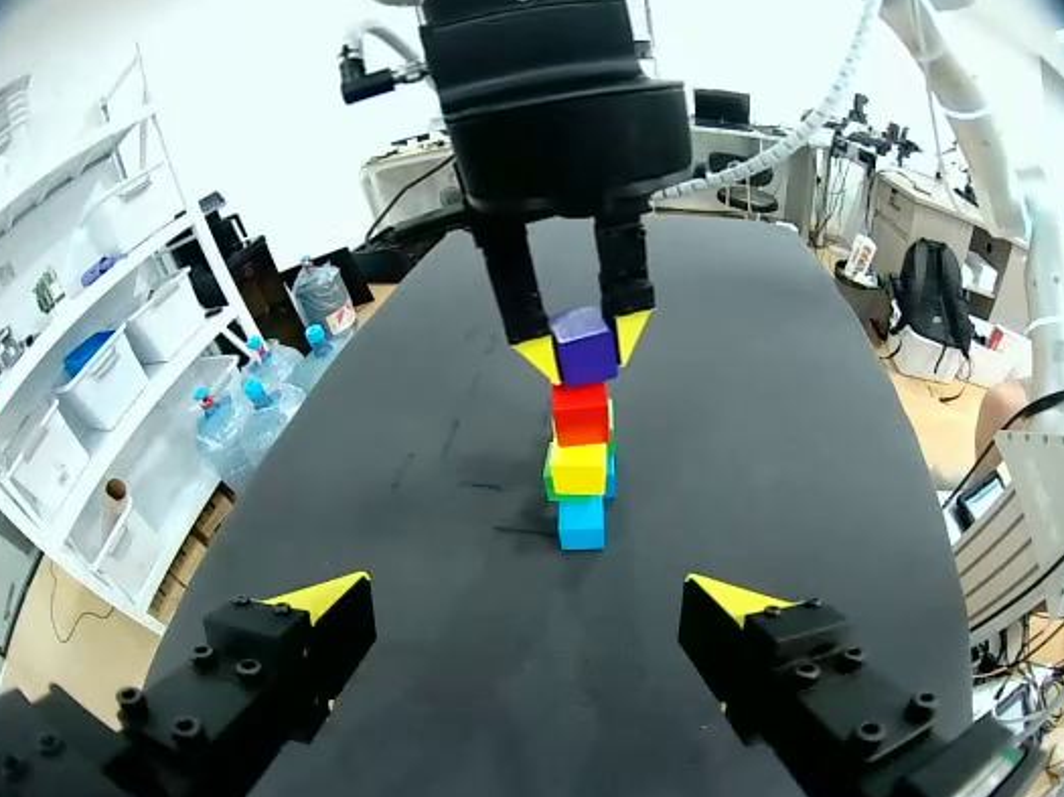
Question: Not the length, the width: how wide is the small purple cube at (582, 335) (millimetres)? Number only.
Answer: 31

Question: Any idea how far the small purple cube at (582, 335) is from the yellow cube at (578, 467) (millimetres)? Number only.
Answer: 75

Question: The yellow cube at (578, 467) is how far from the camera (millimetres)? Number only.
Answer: 241

